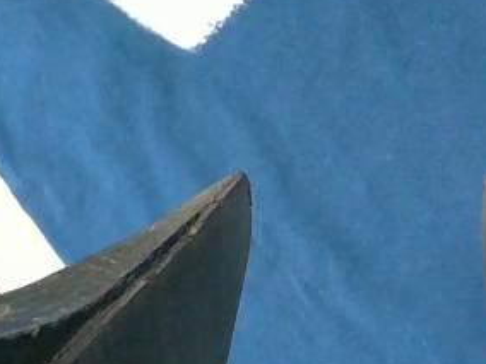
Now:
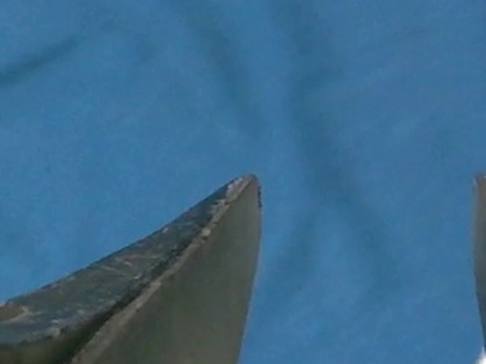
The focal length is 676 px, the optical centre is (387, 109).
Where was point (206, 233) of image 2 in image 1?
on the gripper
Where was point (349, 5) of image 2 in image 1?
out of view
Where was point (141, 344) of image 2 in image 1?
on the gripper
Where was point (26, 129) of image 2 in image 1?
out of view
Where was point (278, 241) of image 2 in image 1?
out of view
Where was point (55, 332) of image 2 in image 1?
on the gripper
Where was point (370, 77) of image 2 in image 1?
out of view
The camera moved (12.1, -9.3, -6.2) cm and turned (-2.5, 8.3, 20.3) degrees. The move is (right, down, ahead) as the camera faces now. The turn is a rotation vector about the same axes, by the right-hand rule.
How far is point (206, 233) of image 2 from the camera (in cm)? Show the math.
Same point in image 1: it moves with the camera, so can't triangulate
Estimated depth ≈ 10.8 cm
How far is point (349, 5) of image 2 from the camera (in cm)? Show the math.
Same point in image 1: out of view, so can't triangulate
Estimated depth ≈ 25.5 cm
